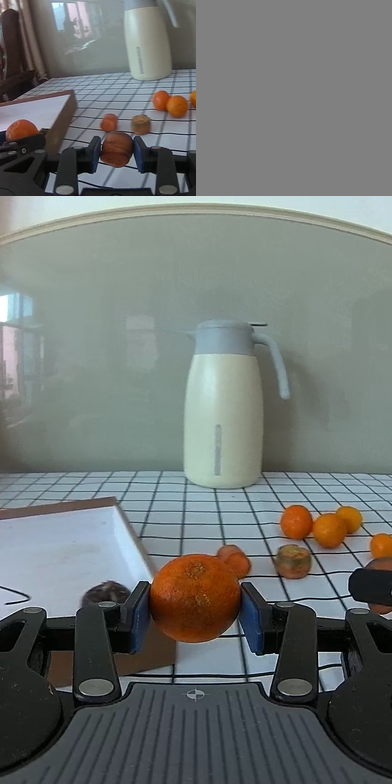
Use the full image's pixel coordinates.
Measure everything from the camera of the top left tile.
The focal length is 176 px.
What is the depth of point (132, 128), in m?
0.288
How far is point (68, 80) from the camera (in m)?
0.702
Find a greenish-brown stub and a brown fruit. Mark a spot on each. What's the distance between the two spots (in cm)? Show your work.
Greenish-brown stub: at (141, 125), depth ≈ 27.8 cm
Brown fruit: at (116, 148), depth ≈ 12.3 cm
Offset in the image plane ≈ 3.9 cm
Depth offset = 27.8 - 12.3 = 15.5 cm
Distance = sqrt(offset in the image plane^2 + depth offset^2) = sqrt(3.9^2 + 15.5^2) = 16.0 cm
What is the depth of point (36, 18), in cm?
74.9
